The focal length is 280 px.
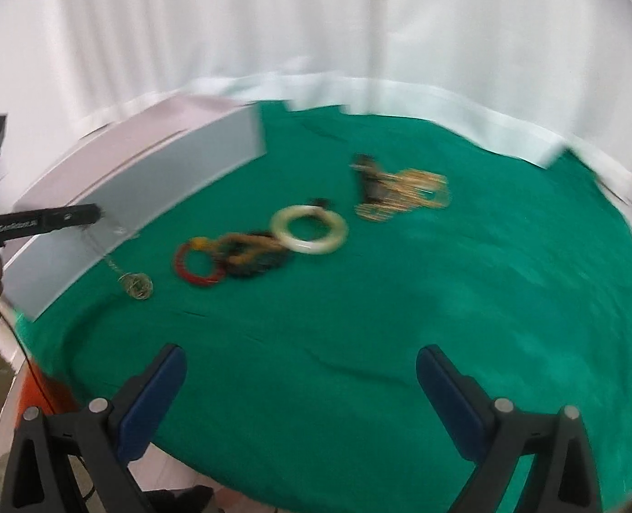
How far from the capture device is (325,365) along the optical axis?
22.1cm

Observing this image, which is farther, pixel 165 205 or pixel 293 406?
pixel 165 205

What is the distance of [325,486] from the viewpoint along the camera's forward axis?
0.506 feet

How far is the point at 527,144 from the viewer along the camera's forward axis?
426 millimetres

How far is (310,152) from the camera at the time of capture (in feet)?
1.51

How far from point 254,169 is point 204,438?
1.265ft

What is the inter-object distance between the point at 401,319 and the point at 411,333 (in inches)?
0.69

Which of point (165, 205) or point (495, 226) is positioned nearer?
point (495, 226)

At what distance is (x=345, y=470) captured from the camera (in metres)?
0.16

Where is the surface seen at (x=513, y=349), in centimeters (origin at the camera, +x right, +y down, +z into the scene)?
(19.5, 8.9, 21.3)

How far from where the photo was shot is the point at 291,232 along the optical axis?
12.97 inches

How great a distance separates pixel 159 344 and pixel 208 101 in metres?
0.44

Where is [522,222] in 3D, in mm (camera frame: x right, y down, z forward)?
(303, -50, 325)

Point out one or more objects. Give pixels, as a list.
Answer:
- red bead bracelet (198, 266)

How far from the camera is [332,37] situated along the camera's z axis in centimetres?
48.6

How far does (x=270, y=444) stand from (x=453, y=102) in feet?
2.15

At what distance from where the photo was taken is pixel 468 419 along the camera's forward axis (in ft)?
0.21

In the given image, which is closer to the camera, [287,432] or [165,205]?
[287,432]
